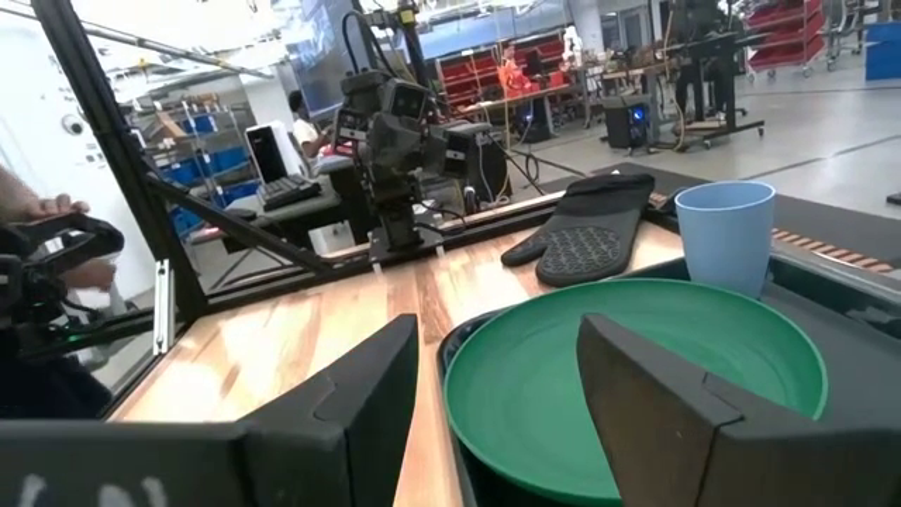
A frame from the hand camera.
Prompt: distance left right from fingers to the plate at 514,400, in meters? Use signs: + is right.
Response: 0.039

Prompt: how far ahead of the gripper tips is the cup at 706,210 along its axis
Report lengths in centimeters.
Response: 28.5

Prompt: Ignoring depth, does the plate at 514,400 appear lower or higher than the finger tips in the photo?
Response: lower

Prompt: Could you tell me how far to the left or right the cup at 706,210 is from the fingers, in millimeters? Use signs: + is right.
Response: 209

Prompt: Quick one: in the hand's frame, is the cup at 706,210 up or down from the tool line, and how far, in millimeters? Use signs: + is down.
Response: 46

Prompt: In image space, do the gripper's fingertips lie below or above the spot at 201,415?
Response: above

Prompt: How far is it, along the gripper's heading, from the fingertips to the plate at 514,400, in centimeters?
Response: 20.7

